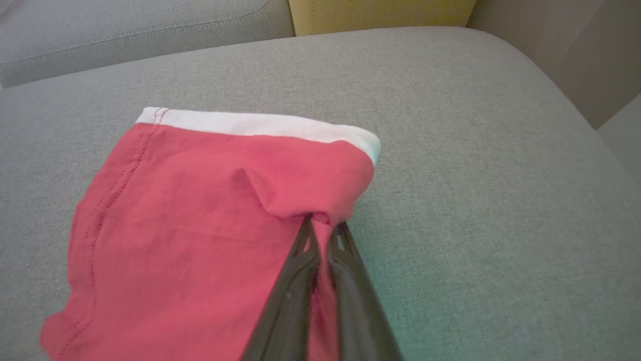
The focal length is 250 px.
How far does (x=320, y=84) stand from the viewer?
0.259 meters

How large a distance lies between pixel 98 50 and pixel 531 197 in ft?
2.127

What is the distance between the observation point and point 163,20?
1.343ft

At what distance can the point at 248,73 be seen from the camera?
27.4 centimetres

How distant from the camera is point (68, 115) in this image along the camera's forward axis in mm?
252

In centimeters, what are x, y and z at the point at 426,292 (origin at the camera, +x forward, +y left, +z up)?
(16.4, -7.1, -6.1)

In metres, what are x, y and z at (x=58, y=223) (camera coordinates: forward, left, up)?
(0.186, 0.207, -0.018)

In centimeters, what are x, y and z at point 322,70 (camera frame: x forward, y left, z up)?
(27.3, -0.2, 14.5)

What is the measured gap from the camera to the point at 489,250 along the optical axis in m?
0.177

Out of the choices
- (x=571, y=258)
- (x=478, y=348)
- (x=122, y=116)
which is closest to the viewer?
(x=478, y=348)

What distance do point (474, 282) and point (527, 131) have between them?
0.549ft

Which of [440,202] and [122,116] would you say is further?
[122,116]

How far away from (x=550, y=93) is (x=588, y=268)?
0.652ft

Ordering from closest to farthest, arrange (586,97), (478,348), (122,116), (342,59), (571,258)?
(478,348) → (571,258) → (122,116) → (342,59) → (586,97)

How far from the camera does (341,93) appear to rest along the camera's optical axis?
0.253 meters

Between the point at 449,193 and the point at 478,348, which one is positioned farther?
the point at 449,193

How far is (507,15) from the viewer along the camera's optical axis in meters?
0.373

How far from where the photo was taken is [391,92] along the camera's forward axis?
25.3cm

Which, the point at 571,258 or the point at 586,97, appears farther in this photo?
the point at 586,97

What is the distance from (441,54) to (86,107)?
40.9 centimetres

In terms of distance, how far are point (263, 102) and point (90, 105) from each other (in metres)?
0.193

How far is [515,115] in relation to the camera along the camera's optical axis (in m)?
0.241

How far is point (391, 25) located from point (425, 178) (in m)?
0.339
